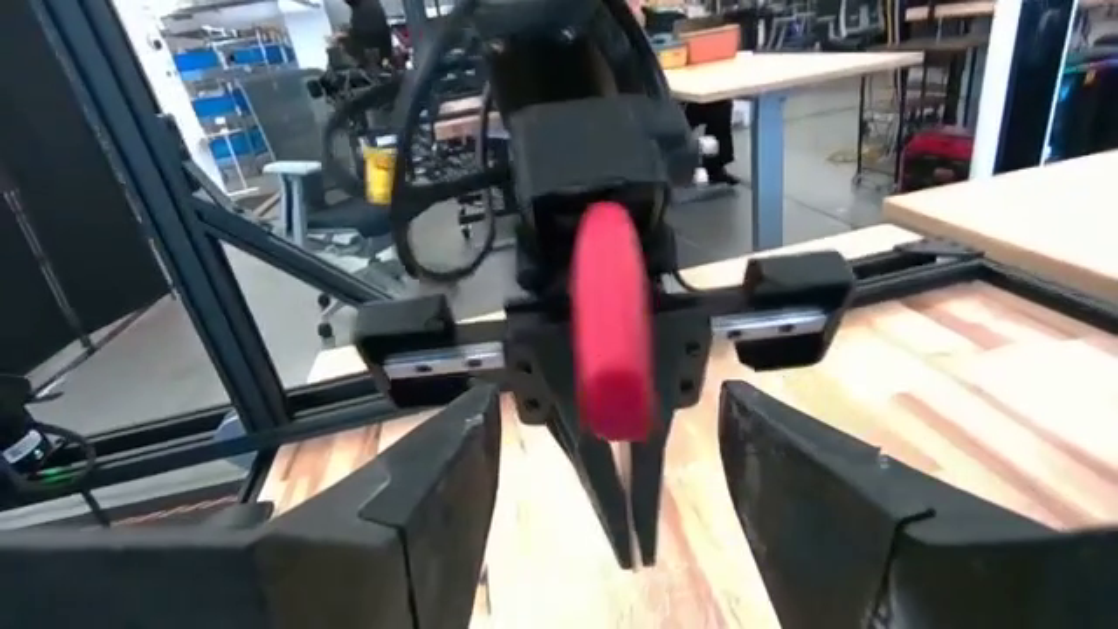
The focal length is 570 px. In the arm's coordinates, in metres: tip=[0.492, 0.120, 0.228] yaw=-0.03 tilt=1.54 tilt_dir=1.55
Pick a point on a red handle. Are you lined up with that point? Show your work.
Red handle: pixel (612, 341)
Spot straight below the gripper: (612, 406)
Offset right in the picture ≈ 0.002 m
Offset up in the picture ≈ 0.006 m
Picture right, in the arm's axes = (cos(yaw), sin(yaw)) = (cos(-0.03), sin(-0.03)) = (1.000, -0.030)
Picture up, in the arm's axes = (-sin(yaw), cos(yaw)) = (0.030, 1.000)
Move = offset right × picture right + offset up × picture up = 0.002 × (1.000, -0.030) + 0.006 × (0.030, 1.000) = (0.002, 0.006) m
New position = tip + move = (0.492, 0.120) + (0.002, 0.006) = (0.494, 0.126) m
Distance to move = √(0.002² + 0.006²) = 0.006 m
Lined up (within 0.02 m)? 0.006 < 0.02, so yes
